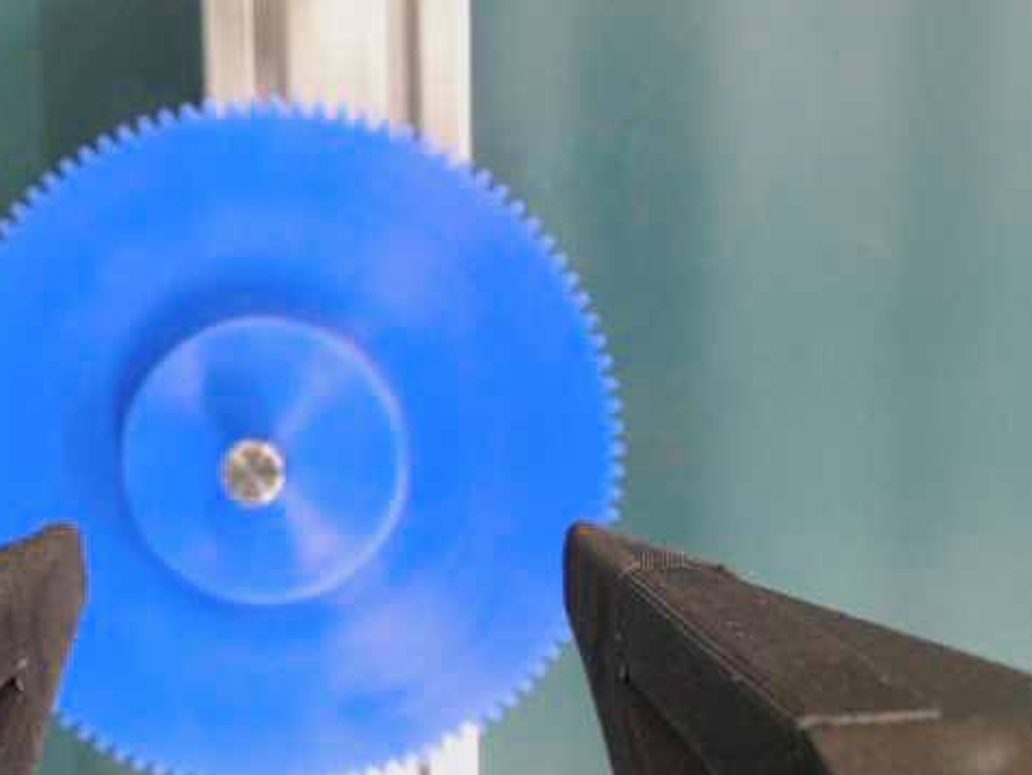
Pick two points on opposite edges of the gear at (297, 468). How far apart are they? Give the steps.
True size ≈ 14.6 cm
Opposite edges: (76, 163), (480, 720)
Size in the image = √((480 - 76)² + (720 - 163)²) = 688 px
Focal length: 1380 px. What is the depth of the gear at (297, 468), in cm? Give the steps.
Depth = focal length × true size / size in the image = 1380 × 14.6 / 688 = 29.3 cm
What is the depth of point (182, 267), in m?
0.288
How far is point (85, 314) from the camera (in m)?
0.290
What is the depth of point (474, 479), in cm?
29.2
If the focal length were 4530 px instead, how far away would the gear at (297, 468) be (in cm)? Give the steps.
Depth = focal length × true size / size in the image = 4530 × 14.6 / 688 = 96.1 cm
